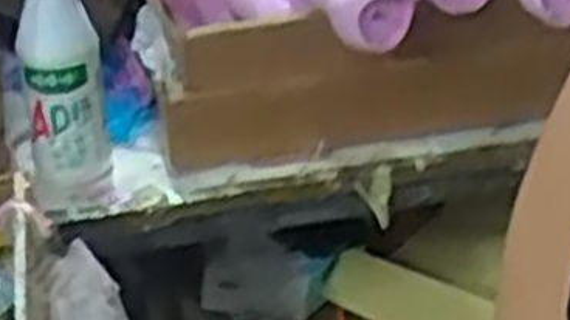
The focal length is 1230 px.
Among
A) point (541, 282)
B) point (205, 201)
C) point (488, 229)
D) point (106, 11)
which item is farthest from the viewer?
point (488, 229)

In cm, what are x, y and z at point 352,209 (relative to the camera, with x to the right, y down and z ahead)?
(4.5, 3.3, 82.3)

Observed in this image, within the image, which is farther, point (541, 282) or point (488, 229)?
point (488, 229)

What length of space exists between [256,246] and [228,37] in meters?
0.29

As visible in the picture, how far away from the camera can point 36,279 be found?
0.66 m

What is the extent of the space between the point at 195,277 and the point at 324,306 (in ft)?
0.38

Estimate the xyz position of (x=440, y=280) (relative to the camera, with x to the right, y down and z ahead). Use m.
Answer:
(0.130, 0.101, 1.033)

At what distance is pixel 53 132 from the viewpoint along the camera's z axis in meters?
0.78

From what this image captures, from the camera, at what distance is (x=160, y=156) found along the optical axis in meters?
0.83

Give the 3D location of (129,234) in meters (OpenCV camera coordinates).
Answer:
(-0.100, 0.048, 0.786)

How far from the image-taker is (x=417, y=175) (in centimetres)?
81.8

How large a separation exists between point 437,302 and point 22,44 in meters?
0.45

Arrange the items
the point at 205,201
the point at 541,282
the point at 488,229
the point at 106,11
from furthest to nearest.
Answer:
the point at 488,229
the point at 106,11
the point at 205,201
the point at 541,282

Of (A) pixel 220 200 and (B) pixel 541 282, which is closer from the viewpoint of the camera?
(B) pixel 541 282

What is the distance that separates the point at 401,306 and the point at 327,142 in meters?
0.28

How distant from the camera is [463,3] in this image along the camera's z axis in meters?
0.77

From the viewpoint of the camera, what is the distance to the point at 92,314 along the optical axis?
685mm

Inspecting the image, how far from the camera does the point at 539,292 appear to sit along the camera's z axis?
0.34m

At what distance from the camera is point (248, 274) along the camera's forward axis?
103.9 cm

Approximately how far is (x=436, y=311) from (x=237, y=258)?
171 mm

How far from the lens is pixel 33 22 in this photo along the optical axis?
2.465 ft

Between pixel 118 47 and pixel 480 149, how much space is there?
289 mm

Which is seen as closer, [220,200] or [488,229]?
[220,200]
